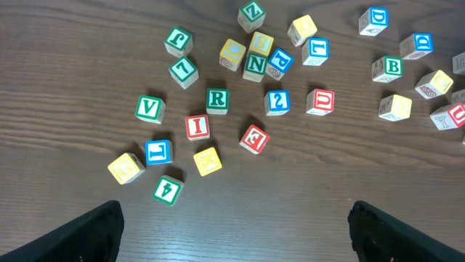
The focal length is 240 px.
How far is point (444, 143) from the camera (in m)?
0.381
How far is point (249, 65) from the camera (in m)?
0.338
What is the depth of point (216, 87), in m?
0.360
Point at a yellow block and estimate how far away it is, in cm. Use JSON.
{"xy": [205, 159], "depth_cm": 31.4}
